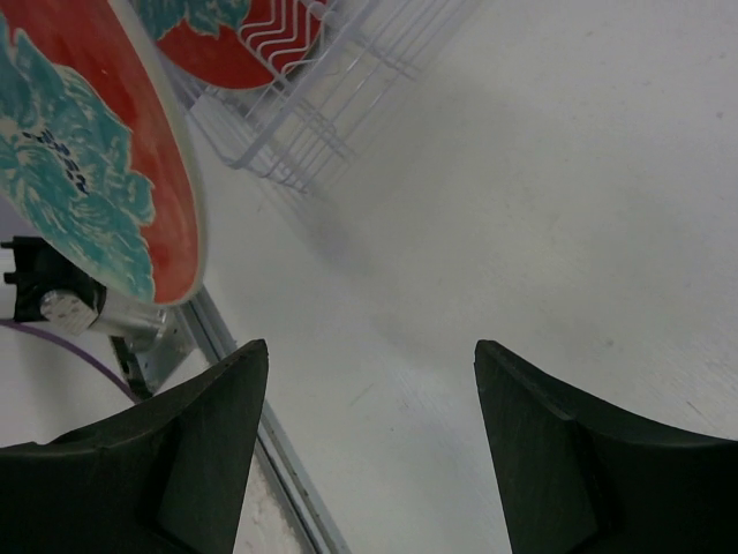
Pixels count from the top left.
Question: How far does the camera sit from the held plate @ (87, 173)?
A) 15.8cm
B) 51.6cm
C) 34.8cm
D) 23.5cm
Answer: D)

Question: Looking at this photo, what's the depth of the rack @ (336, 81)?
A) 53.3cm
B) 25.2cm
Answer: A)

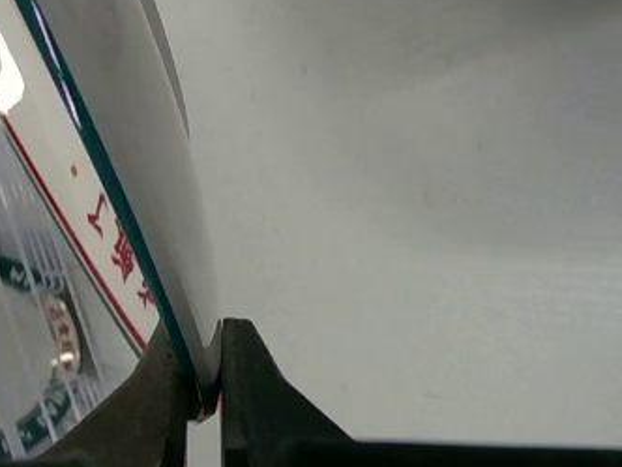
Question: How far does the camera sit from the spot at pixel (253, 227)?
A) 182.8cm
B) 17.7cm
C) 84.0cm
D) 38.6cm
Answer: D)

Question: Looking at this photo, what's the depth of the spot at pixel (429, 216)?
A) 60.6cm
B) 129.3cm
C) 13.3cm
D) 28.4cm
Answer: D)

